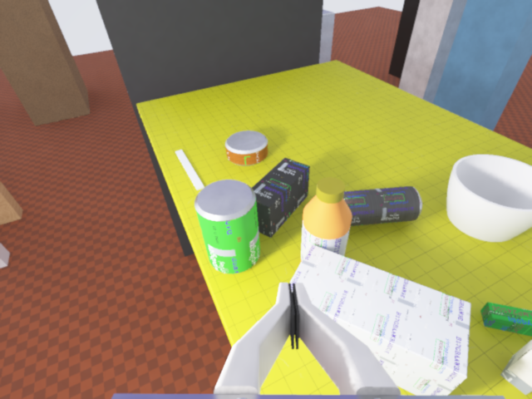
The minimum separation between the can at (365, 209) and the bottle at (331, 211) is 0.029 metres.
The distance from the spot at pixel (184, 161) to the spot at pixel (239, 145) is 0.118 metres.
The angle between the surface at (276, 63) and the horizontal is 90 deg.
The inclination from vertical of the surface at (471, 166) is 8 deg.
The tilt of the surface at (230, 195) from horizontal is 0 deg.
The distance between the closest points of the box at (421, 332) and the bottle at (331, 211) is 0.005 metres.
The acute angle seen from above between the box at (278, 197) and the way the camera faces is 37 deg.
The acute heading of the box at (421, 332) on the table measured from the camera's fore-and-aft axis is 59 deg.
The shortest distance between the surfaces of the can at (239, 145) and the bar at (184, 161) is 0.071 metres.
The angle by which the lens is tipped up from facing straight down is 48 deg.
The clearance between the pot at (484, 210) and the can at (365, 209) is 0.043 metres.
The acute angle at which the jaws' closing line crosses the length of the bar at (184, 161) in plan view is 62 deg.
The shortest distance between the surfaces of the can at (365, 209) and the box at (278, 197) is 0.040 metres.
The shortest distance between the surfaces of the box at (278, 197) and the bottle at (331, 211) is 0.056 metres.
